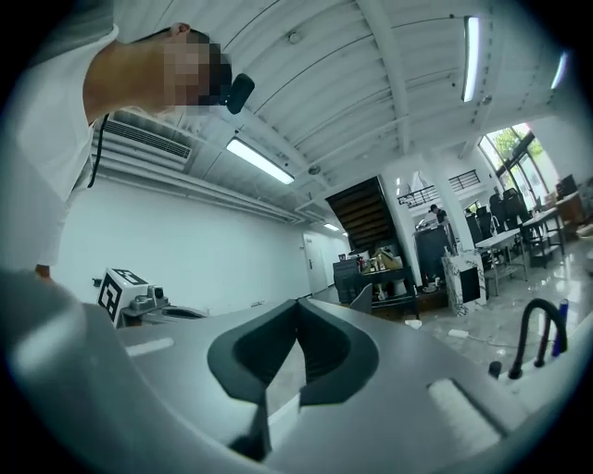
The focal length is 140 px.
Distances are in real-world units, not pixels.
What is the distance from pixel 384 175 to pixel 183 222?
3.919 meters

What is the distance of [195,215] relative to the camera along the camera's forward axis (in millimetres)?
2142

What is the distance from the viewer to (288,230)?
4.135 m

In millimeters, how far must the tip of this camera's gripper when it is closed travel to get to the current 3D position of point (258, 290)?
3003

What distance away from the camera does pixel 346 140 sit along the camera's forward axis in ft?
6.535

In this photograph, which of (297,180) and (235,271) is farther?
(297,180)

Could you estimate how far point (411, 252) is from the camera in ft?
6.891

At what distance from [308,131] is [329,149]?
550mm

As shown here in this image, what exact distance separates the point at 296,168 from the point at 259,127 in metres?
1.155

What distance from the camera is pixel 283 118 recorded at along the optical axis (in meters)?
1.508

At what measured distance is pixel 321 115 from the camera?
1.528 m

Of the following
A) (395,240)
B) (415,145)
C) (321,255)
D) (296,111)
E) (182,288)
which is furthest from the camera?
(321,255)

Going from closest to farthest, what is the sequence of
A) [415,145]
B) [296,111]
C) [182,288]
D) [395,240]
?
1. [296,111]
2. [182,288]
3. [415,145]
4. [395,240]

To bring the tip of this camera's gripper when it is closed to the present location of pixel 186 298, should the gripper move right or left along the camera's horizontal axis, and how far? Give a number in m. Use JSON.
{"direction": "left", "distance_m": 1.679}

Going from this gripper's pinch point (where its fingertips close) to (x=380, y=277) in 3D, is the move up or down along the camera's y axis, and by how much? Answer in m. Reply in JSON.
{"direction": "down", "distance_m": 0.578}

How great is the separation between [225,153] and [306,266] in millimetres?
3656

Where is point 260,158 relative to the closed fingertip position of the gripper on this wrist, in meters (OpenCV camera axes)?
(-0.484, -1.056, 1.600)

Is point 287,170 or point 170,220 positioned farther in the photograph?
point 287,170

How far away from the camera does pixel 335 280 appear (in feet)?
9.140

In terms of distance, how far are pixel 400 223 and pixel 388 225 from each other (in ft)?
4.763

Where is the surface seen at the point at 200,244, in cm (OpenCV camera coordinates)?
(-164.8, 18.9, 209.8)

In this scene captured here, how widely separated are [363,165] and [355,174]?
281 millimetres

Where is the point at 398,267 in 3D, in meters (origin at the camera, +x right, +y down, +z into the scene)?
(1.849, 0.611, 2.198)

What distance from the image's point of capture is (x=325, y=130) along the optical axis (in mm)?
1787

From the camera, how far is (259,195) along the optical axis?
2886mm

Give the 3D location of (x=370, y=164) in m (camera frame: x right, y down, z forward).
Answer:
(1.478, -1.419, 2.499)
